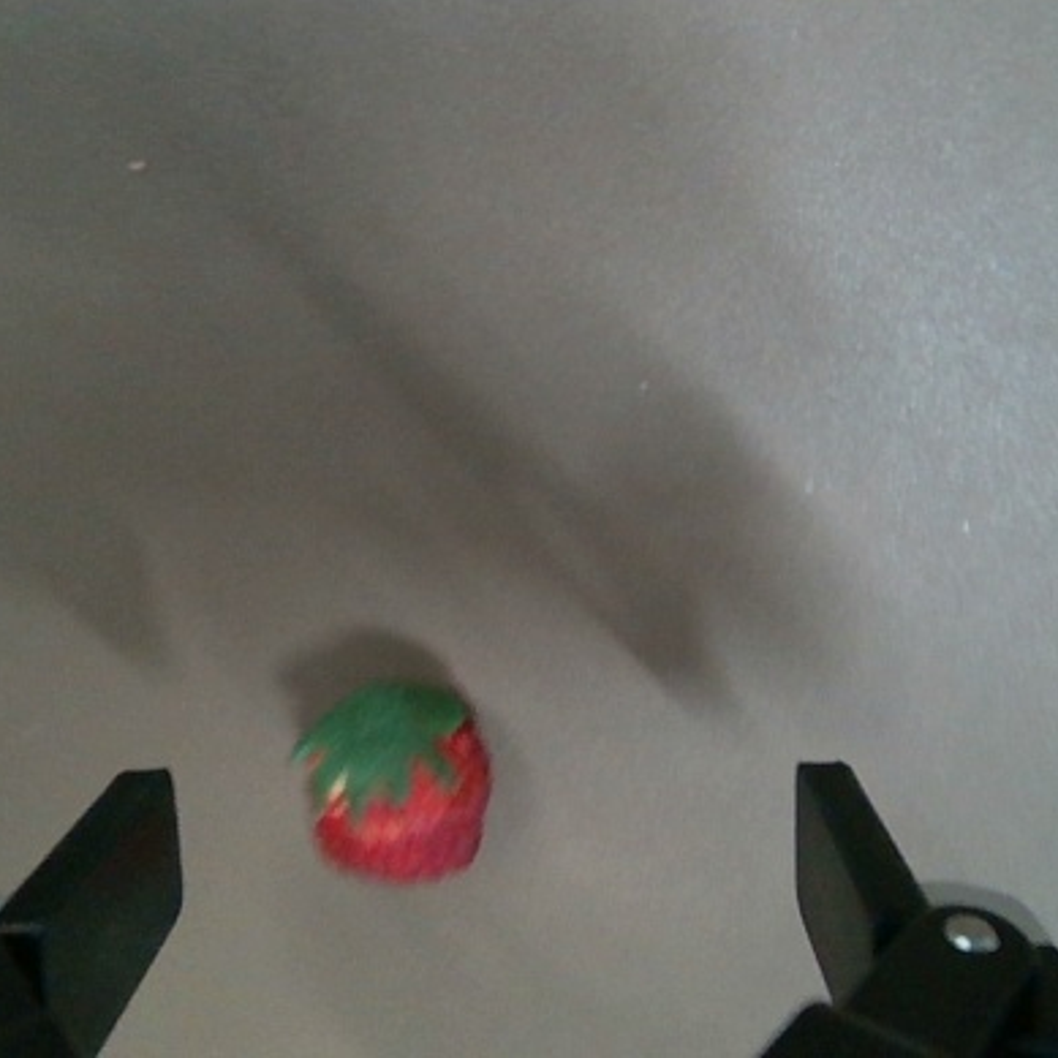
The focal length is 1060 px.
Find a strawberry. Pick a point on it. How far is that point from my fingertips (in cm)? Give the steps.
Where the fingertips would meet: at (489, 792), depth ≈ 16.4 cm
Strawberry: at (398, 760), depth ≈ 16.7 cm
Forward = object depth − fingertip depth = 16.7 − 16.4 = 0.3 cm
Right of the fingertips ≈ -1.5 cm
Down from the fingertips ≈ -0.4 cm
Straight-line distance = √(forward² + right² + down²) = √(0.3² + (-1.5)² + (-0.4)²) = 1.6 cm
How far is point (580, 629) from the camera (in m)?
0.176
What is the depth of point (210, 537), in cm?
17.7
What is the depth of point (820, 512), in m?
0.169
